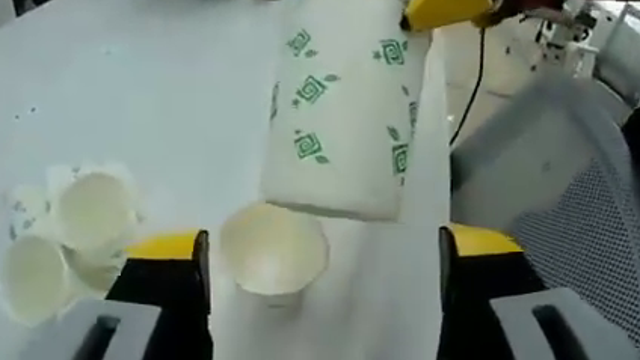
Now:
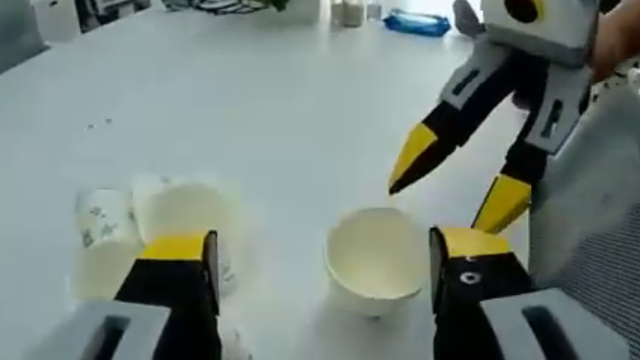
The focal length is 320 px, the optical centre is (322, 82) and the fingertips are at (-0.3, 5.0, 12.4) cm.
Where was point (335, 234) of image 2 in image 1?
[230, 223]
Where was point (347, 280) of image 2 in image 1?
[240, 270]
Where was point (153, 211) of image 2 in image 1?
[64, 203]
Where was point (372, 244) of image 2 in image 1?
[265, 236]
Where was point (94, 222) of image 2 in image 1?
[16, 217]
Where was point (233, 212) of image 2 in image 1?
[133, 200]
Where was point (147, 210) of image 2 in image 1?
[59, 202]
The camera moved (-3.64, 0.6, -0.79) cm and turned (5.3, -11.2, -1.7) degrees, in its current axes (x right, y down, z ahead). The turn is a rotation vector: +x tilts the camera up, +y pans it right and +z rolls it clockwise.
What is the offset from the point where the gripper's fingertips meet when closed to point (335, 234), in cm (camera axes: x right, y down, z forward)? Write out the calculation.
Same point in image 1: (230, 223)
Lens distortion: too large to triangulate
Estimated depth ≈ 19.5 cm
Right of the camera ≈ 0.9 cm
Down from the camera ≈ 10.1 cm
From the fingertips = (right, down, depth) - fingertips = (0.9, 10.1, 19.5) - (-0.3, 5.0, 12.4) = (1.2, 5.1, 7.1) cm
Would closing now pinch that exact spot? no
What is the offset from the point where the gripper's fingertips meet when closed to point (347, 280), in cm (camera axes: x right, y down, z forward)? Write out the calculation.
Same point in image 1: (240, 270)
Lens distortion: too large to triangulate
Estimated depth ≈ 18.7 cm
Right of the camera ≈ 1.7 cm
Down from the camera ≈ 13.6 cm
From the fingertips = (right, down, depth) - fingertips = (1.7, 13.6, 18.7) - (-0.3, 5.0, 12.4) = (2.0, 8.6, 6.3) cm
Would closing now pinch that exact spot? no
